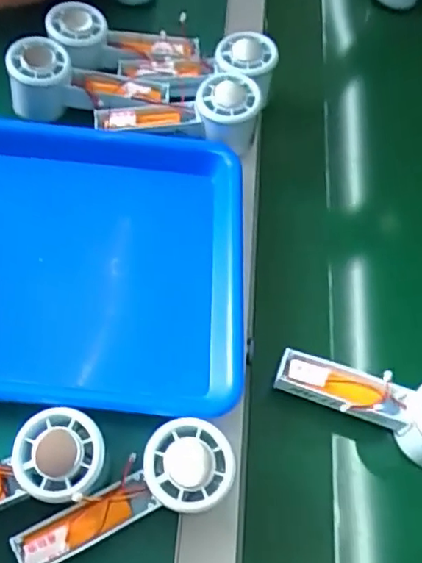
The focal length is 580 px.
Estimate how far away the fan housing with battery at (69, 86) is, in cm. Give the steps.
Endpoints: (14, 112), (166, 86)
True size: about 14.6 cm
Apparent size = sqrt((166 - 14)^2 + (112 - 86)^2) = 154 px
Distance = focal length * true size / apparent size = 580 * 14.6 / 154 = 55.0 cm
